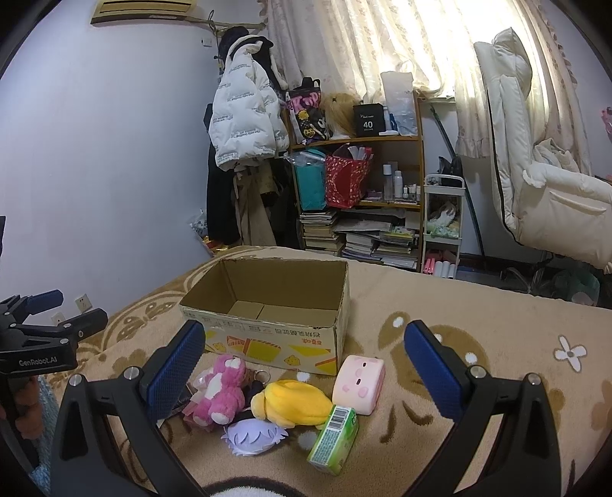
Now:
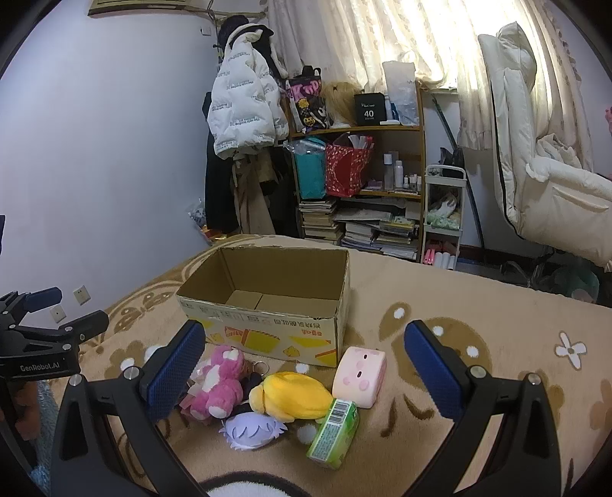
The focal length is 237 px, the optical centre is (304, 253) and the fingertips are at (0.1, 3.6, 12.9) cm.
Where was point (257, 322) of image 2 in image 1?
[258, 331]
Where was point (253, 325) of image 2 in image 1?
[254, 334]
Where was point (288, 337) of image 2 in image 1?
[288, 346]
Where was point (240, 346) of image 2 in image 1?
[242, 355]
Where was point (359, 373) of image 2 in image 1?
[358, 380]
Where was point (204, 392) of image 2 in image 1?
[206, 400]
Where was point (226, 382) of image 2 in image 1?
[228, 389]
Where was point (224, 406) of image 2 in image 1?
[226, 412]
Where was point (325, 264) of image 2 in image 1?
[325, 275]
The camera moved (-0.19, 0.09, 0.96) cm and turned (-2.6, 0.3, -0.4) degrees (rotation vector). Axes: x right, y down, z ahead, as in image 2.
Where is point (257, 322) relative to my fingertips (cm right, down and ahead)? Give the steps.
Match in image 1: (258, 331)
Lens distortion: small
Corrected for the turn = (258, 331) rotated by (2.6, -0.3, 0.4) degrees = (257, 319)
Parallax in y = 319 - 322 = -3 px, too small to triangulate
Depth ~ 28.6 cm
Right of the camera ~ -6.0 cm
Down from the camera ~ 8.6 cm
Offset = (right, down, depth) - fingertips = (-6.0, 8.6, 28.6) - (0.1, 3.6, 12.9) = (-6.1, 5.0, 15.7) cm
Would closing now pinch that exact spot? no
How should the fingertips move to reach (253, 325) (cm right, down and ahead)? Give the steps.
Match in image 1: (254, 334)
Lens distortion: small
Corrected for the turn = (254, 334) rotated by (2.6, -0.3, 0.4) degrees = (253, 322)
Parallax in y = 322 - 325 = -3 px, too small to triangulate
Depth ~ 29.4 cm
Right of the camera ~ -6.7 cm
Down from the camera ~ 9.3 cm
Offset = (right, down, depth) - fingertips = (-6.7, 9.3, 29.4) - (0.1, 3.6, 12.9) = (-6.8, 5.7, 16.5) cm
Would closing now pinch that exact spot? no
